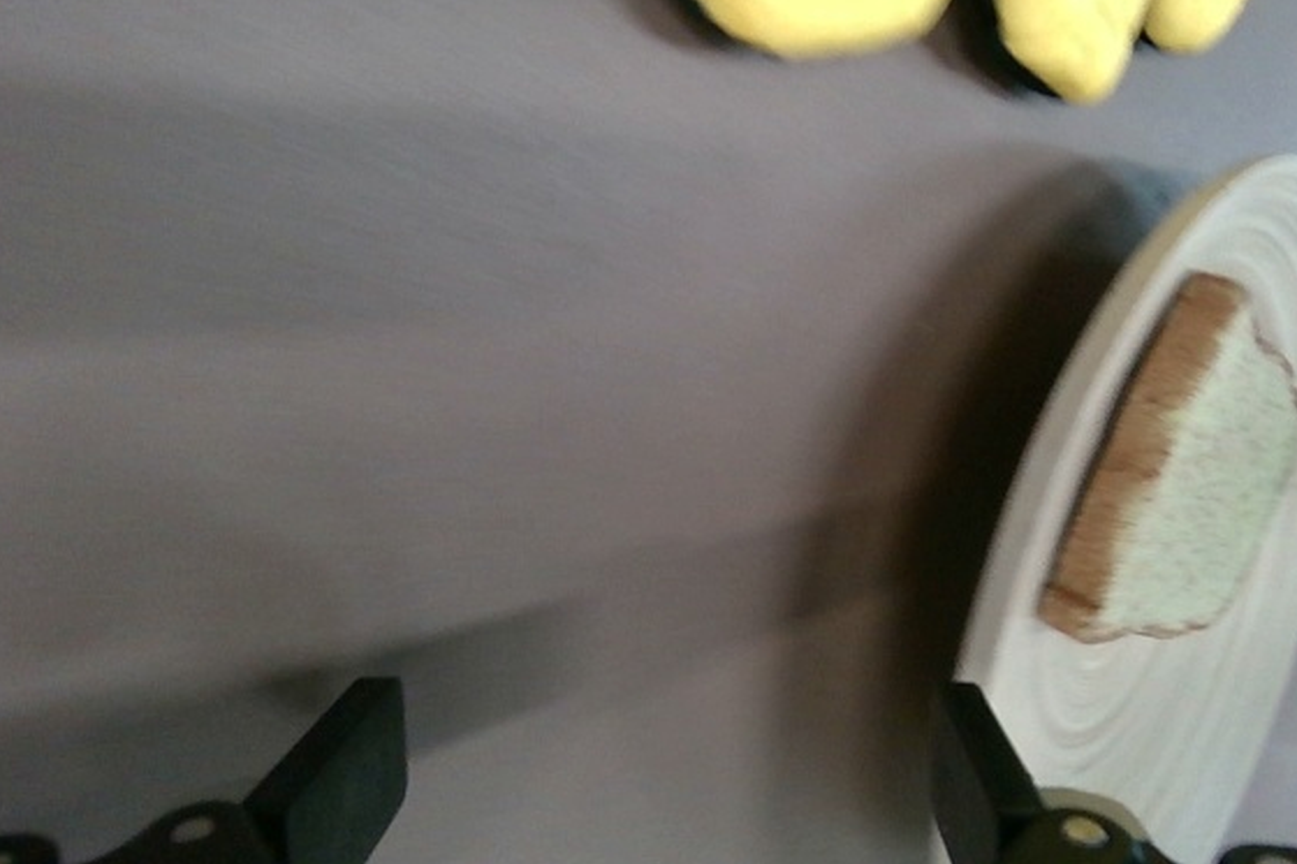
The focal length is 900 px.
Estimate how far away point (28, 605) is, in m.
0.114
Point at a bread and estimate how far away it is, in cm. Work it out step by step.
Pixel: (1182, 489)
Opposite edges: (1117, 636), (1256, 328)
Size in pixels = √((1256 - 1117)² + (636 - 328)²) = 338 px
Actual size ≈ 9.2 cm
Depth = focal length × actual size / size in pixels = 900 × 9.2 / 338 = 24.5 cm
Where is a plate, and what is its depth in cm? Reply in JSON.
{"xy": [1156, 726], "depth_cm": 33.1}
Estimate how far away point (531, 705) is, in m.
0.172
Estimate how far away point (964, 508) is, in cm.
26.4
